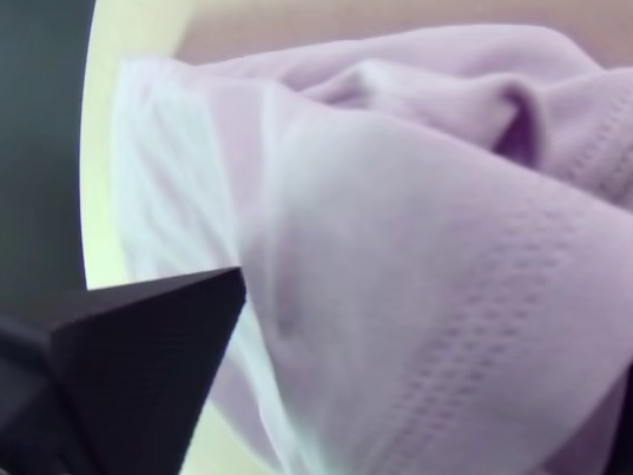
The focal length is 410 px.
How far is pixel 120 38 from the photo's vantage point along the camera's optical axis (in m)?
0.328

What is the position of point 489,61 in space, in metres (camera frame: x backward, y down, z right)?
(-0.079, -0.039, 0.039)

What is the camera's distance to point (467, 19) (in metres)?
0.091

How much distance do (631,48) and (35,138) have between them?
5.613 feet

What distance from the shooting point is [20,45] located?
3.580 feet

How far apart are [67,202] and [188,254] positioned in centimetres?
160.9

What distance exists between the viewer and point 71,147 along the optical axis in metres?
1.373

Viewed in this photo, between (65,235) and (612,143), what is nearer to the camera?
(612,143)

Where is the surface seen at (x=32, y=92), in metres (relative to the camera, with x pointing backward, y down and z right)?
(-1.192, -0.492, -1.103)

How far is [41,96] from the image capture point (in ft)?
4.003

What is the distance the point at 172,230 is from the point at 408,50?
12.2cm

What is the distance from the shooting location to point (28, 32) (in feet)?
3.580

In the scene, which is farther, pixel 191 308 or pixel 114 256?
pixel 114 256

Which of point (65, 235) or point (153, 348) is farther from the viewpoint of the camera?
point (65, 235)

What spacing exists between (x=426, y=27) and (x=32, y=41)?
1.639 m

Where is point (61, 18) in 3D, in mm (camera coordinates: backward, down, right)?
(-1149, -774, -1002)

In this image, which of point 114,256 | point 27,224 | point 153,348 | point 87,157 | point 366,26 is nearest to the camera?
point 153,348

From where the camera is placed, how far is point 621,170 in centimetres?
6.2

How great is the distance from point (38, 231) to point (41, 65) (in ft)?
2.176

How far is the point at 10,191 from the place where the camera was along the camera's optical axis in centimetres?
127.5

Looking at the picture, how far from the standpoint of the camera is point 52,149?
4.356 feet

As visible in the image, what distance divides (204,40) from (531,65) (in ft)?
0.586

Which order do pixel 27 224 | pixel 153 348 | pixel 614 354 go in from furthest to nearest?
pixel 27 224 > pixel 153 348 > pixel 614 354
